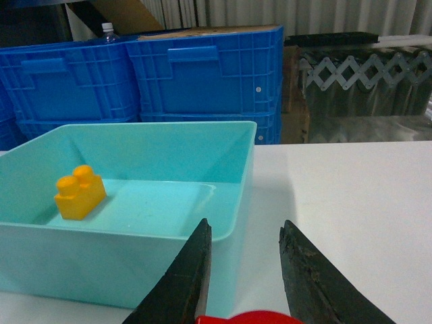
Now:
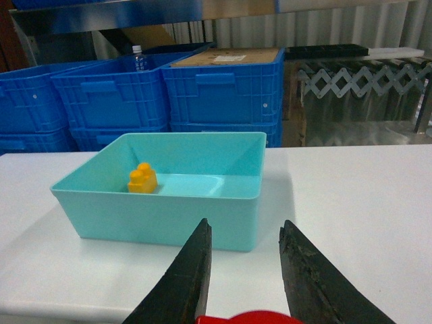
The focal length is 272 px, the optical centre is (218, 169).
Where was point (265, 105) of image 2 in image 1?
[259, 89]
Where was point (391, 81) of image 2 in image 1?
[404, 71]
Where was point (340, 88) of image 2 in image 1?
[346, 79]
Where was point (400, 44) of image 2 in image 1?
[411, 33]
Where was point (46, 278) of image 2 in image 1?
out of view
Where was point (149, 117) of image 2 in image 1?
[112, 105]
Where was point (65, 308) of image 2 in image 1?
out of view
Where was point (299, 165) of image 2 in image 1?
[303, 167]
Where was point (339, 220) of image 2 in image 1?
[369, 254]
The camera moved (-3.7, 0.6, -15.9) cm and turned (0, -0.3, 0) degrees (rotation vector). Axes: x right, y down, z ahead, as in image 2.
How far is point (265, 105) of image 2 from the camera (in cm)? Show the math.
In image 1: (259, 89)
Lens distortion: small
Without the rotation = (259, 89) rotated by (0, 0.3, 0) degrees = (260, 89)
Shift in y = 89 − 105 = -16 px
Pixels from centre = 89 − 169 = -80 px
Depth = (focal length × move down − pixels from centre × move ahead) ÷ shift = (272 × 0.6 − (-80) × (-15.9)) ÷ (-16) = (163.2 − 1272) ÷ (-16) = -1108.8 ÷ (-16) = 69.3 cm
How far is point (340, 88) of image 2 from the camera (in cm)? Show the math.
In image 1: (346, 79)
Lens distortion: small
Without the rotation = (346, 79) rotated by (0, 0.3, 0) degrees = (348, 79)
Shift in y = 79 − 88 = -9 px, too small to triangulate
Depth ≈ 135.1 cm
